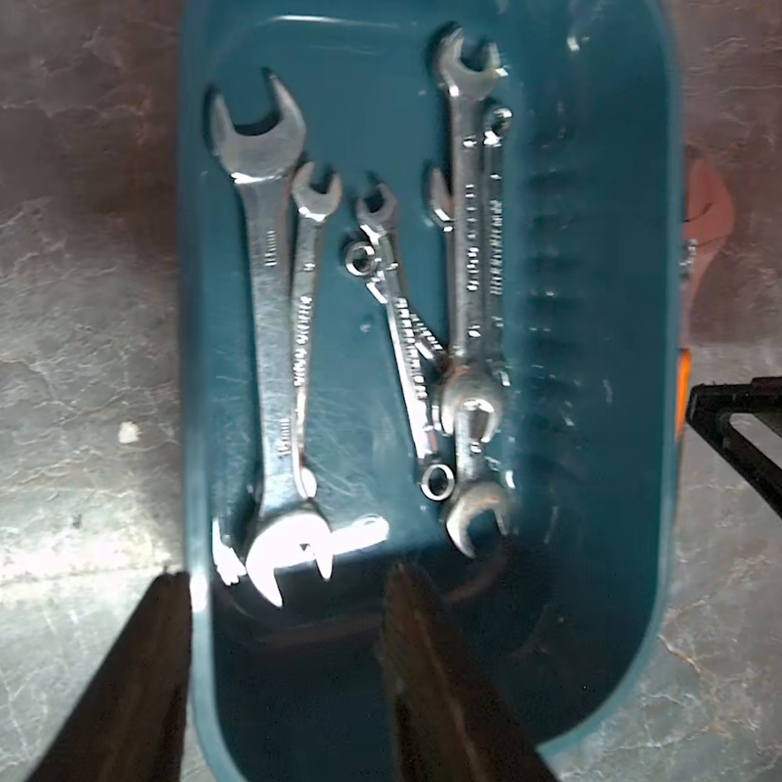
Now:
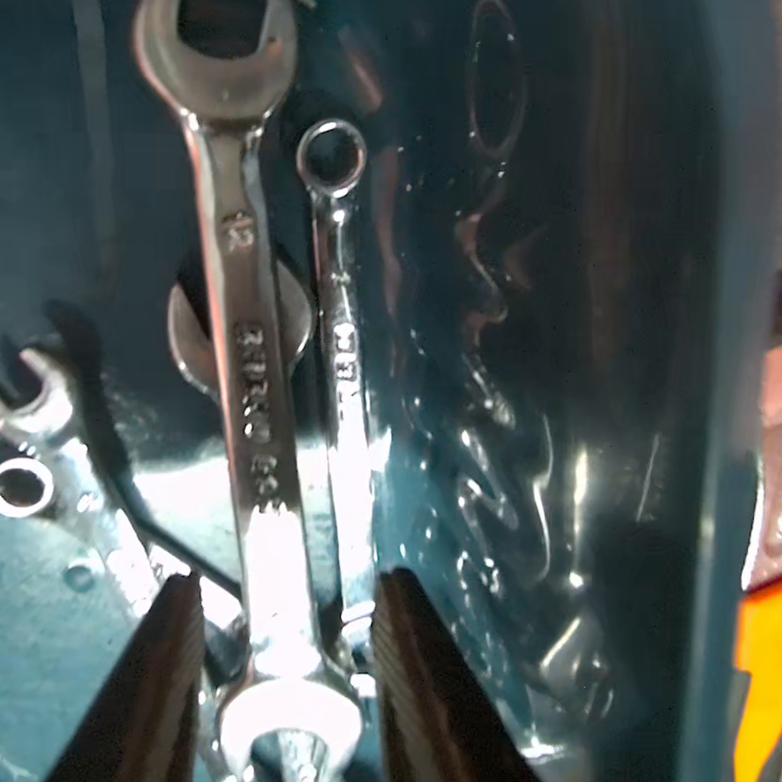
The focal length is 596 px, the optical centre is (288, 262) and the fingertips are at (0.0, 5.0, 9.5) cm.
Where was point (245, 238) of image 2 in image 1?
[472, 145]
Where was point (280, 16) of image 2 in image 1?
[495, 58]
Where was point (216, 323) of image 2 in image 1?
[456, 184]
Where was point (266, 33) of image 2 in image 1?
[491, 64]
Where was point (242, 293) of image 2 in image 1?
[469, 171]
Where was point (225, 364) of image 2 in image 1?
[459, 204]
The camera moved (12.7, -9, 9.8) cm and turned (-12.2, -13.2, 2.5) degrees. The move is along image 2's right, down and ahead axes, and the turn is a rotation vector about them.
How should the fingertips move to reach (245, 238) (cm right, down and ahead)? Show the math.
Same point in image 1: (472, 145)
Lens distortion: small
Corrected for the turn = (472, 145) rotated by (12.2, 13.2, -2.5) degrees = (649, -30)
Parallax in x = 649 − 245 = 404 px
Pixels from centre = 649 − 288 = 361 px
Depth = (focal length × move right − pixels from centre × move ahead) / parallax = (596 × 12.7 − 361 × 9.8) / 404 = (7569.2 − 3537.8) / 404 = 4031.4 / 404 = 10.0 cm
Right of the camera = (x − centre x) × depth / focal length = (245 − 288) × 10.0 / 596 = -0.7 cm
Down from the camera = (y − centre y) × depth / focal length = (238 − 262) × 10.0 / 596 = -0.4 cm
Offset = (right, down, depth) − fingertips = (-0.7, -0.4, 10.0) − (0.0, 5.0, 9.5) = (-0.7, -5.4, 0.5) cm
Is that point where the fingertips would close? no
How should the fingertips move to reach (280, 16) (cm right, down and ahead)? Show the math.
Same point in image 1: (495, 58)
Lens distortion: small
Corrected for the turn = (495, 58) rotated by (12.2, 13.2, -2.5) degrees = (687, -151)
Parallax in x = 687 − 280 = 407 px
Pixels from centre = 687 − 288 = 399 px
Depth = (focal length × move right − pixels from centre × move ahead) / parallax = (596 × 12.7 − 399 × 9.8) / 407 = (7569.2 − 3910.2) / 407 = 3659 / 407 = 9.0 cm
Right of the camera ≈ -0.1 cm
Down from the camera ≈ -3.5 cm
Offset = (right, down, depth) − fingertips = (-0.1, -3.5, 9.0) − (0.0, 5.0, 9.5) = (-0.1, -8.5, -0.5) cm
Is that point where the fingertips would close? no
